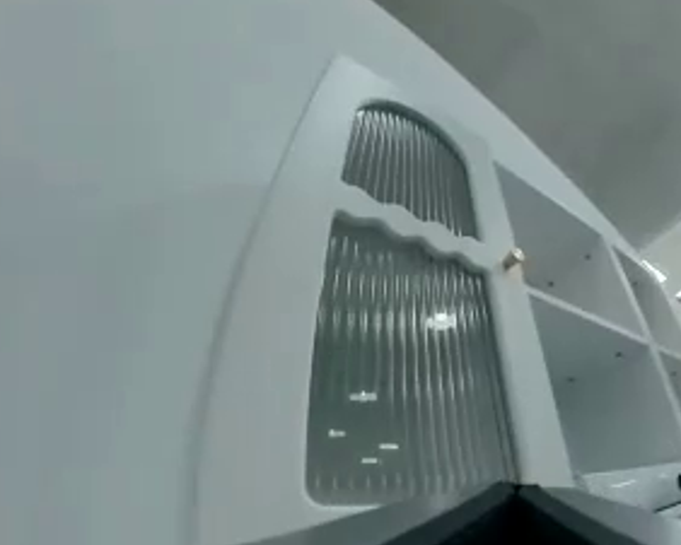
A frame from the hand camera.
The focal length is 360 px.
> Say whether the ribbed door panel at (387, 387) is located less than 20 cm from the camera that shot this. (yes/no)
No
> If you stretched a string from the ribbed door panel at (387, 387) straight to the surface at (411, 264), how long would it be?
13.5 cm
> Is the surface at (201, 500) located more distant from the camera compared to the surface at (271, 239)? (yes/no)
No
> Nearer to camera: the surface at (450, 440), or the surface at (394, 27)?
The surface at (450, 440)
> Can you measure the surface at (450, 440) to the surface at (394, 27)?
197.6 cm
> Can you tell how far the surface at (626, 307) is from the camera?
58.4 cm
